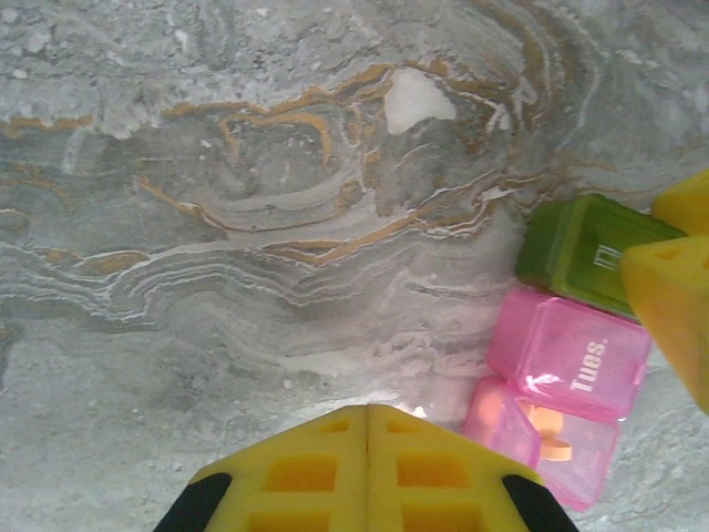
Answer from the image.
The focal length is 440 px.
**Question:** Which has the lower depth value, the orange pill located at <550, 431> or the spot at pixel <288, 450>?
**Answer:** the spot at pixel <288, 450>

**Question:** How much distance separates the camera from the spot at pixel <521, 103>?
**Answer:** roughly 13.4 centimetres

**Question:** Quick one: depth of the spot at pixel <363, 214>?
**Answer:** roughly 12.6 centimetres

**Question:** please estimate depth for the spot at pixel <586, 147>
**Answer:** roughly 14.0 centimetres

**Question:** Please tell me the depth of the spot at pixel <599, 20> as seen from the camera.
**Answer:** roughly 13.7 centimetres

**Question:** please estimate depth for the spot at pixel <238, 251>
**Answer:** roughly 11.9 centimetres

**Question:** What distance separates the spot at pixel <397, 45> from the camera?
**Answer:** roughly 12.4 centimetres

